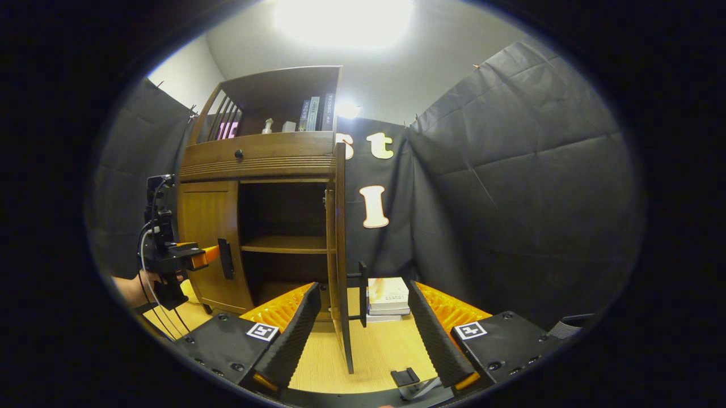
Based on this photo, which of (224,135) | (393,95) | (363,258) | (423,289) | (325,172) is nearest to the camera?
(423,289)

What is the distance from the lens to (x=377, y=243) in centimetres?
119.5

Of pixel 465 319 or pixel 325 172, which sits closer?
pixel 465 319

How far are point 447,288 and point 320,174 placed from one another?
844 millimetres

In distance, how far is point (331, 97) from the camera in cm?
61.9

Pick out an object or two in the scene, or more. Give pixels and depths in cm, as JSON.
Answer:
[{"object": "pale wooden floor", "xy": [385, 345], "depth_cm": 43.7}]

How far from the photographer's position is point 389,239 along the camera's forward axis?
3.971ft

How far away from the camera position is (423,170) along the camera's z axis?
110.1 cm

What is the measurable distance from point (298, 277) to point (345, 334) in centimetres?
68.2

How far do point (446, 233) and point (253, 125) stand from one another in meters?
1.24

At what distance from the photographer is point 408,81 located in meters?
1.42

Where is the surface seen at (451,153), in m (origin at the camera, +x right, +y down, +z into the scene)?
(0.421, -0.302, 0.779)

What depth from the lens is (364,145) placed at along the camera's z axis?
1.30 m

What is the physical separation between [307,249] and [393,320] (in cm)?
48.2

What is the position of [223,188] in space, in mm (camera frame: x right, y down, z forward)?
(-418, -66, 417)

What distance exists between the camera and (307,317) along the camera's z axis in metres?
0.10

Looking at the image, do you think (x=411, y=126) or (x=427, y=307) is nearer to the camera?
(x=427, y=307)

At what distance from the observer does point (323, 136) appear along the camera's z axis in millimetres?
480
